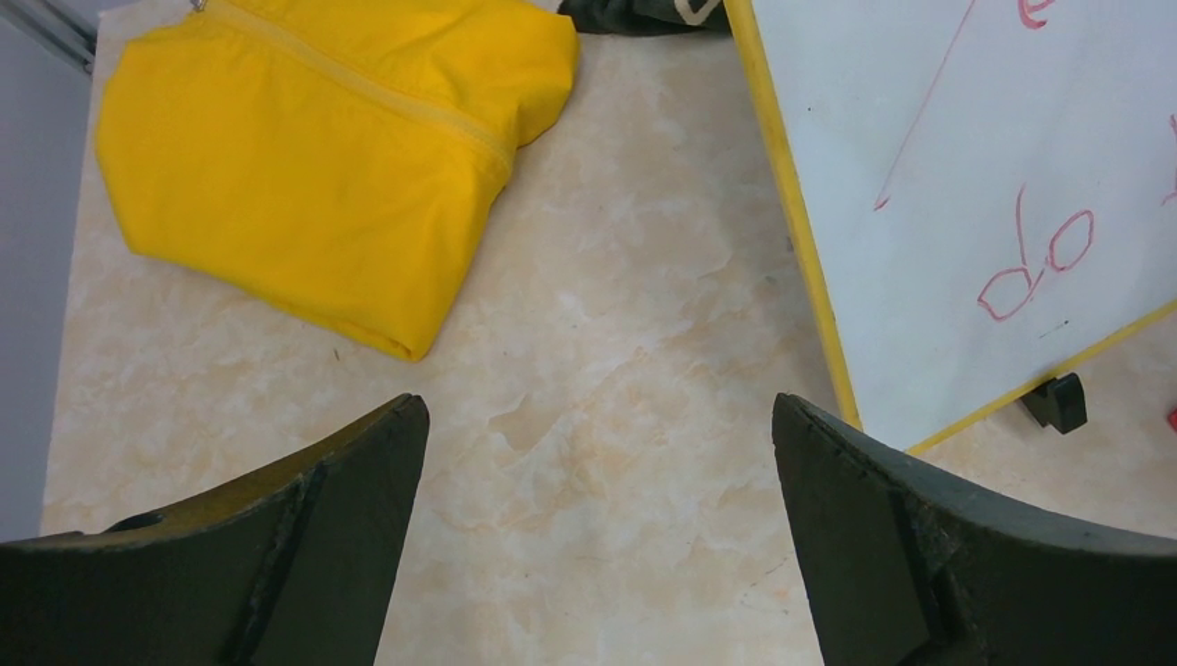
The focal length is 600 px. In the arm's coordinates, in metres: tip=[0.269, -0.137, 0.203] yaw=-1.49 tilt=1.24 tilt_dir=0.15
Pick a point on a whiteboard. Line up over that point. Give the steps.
Whiteboard: pixel (975, 160)
Spot straight below the gripper: (661, 494)
Gap right in the picture: about 0.126 m
Gap up in the picture: about 0.099 m
Picture right, in the arm's axes = (cos(yaw), sin(yaw)) = (cos(-1.49), sin(-1.49)) = (0.081, -0.997)
Picture up, in the arm's axes = (-sin(yaw), cos(yaw)) = (0.997, 0.081)
Move = gap right * picture right + gap up * picture up = 0.126 * (0.081, -0.997) + 0.099 * (0.997, 0.081) = (0.109, -0.118) m
New position = tip + move = (0.269, -0.137) + (0.109, -0.118) = (0.378, -0.255) m
Distance to move = sqrt(0.109^2 + (-0.118)^2) = 0.161 m
Lined up to begin with (within 0.02 m)? 0.161 >= 0.02, so no
